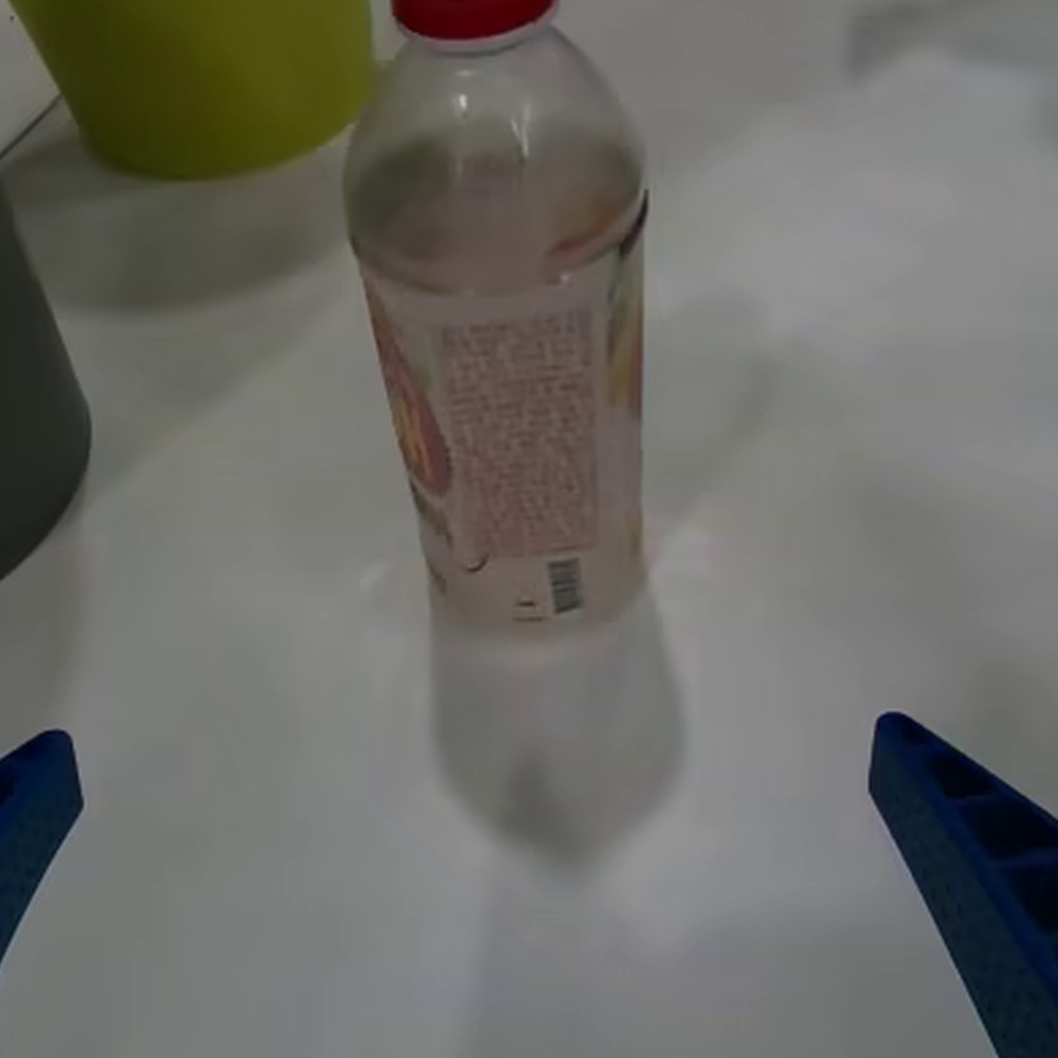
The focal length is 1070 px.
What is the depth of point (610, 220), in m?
0.218
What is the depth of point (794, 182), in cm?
45.9
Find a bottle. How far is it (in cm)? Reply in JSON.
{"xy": [507, 288], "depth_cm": 21.9}
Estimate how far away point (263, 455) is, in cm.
38.6
